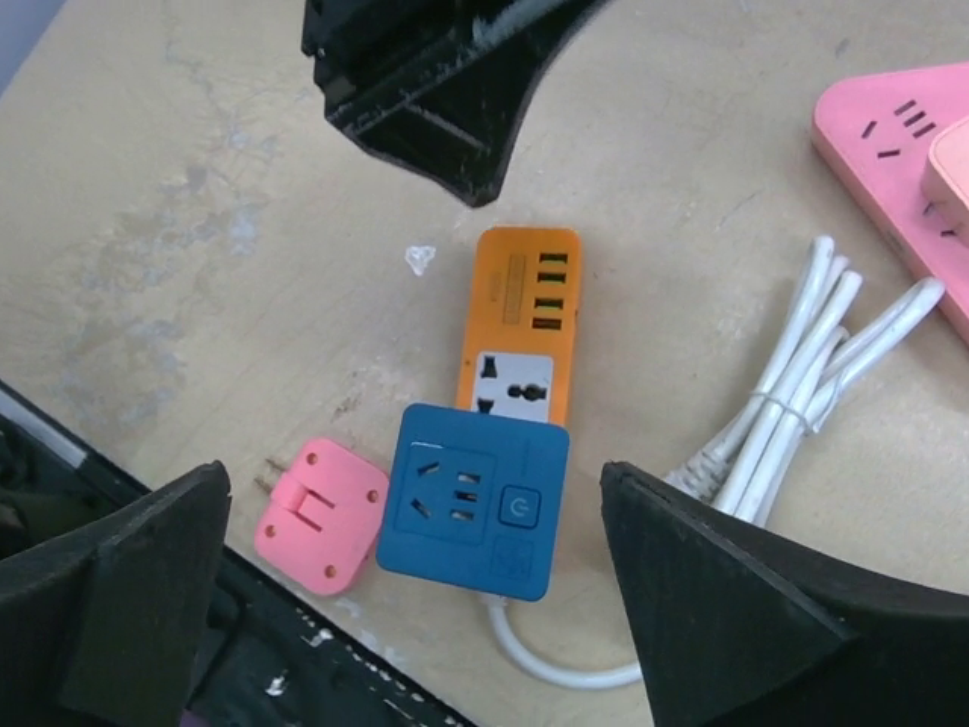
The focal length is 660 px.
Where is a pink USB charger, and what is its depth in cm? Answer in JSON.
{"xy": [320, 521], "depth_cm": 31.0}
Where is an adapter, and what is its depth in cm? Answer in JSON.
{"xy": [480, 465], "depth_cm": 22.5}
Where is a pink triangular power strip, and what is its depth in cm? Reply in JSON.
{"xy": [881, 114], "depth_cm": 27.6}
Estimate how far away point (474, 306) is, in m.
0.303
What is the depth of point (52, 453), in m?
0.368
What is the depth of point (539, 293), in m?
0.298
